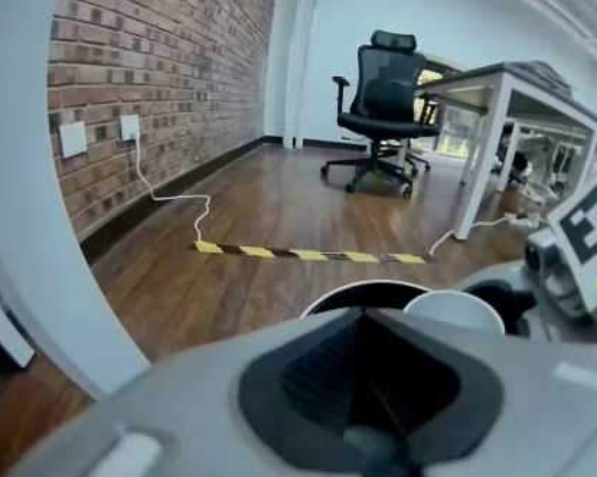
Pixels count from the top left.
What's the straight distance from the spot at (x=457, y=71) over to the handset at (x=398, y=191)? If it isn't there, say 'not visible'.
not visible

If I'm looking through this camera, how far away is the yellow-black floor strip at (x=316, y=255)? If it isn't there, say 'not visible'.
approx. 0.70 m

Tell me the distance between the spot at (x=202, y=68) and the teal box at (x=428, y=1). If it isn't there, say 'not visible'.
not visible

Locate a white desk with one point. If it isn't there, say 'not visible'.
(x=502, y=97)

Does the spot at (x=303, y=78) appear closer to the camera than the spot at (x=284, y=234) in this picture?
no

